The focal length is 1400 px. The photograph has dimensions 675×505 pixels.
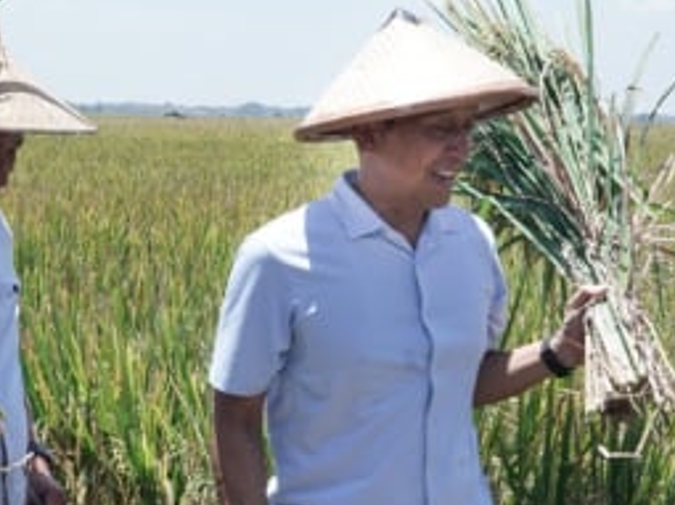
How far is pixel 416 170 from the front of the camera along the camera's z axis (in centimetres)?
192

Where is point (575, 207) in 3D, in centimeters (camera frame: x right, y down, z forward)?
(40, -8, 239)

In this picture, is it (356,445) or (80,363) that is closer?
(356,445)

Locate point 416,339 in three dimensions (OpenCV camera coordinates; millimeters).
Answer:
(107, 119, 1921)

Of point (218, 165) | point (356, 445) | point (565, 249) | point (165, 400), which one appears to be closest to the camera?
point (356, 445)

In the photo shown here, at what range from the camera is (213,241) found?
579 cm

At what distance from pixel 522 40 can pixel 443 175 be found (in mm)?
829

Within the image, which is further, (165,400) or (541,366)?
(165,400)

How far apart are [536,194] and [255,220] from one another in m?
4.81

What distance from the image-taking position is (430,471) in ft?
6.30

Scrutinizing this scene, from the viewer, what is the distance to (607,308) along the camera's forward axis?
2.14 metres

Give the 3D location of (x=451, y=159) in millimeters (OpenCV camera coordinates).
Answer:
(154, -126, 1925)

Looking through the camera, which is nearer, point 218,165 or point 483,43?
point 483,43

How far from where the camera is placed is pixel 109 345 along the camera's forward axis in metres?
3.13

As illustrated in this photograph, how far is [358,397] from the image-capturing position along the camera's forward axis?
6.26 ft

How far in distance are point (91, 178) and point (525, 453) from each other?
8909 mm

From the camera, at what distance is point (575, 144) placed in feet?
8.12

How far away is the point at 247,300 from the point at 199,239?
166 inches

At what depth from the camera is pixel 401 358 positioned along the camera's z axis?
190 cm

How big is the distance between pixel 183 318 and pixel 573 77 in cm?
140

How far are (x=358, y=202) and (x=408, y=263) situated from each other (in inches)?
4.3

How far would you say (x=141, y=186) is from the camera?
33.7 feet

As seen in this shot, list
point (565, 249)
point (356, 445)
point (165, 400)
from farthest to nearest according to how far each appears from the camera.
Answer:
point (165, 400), point (565, 249), point (356, 445)
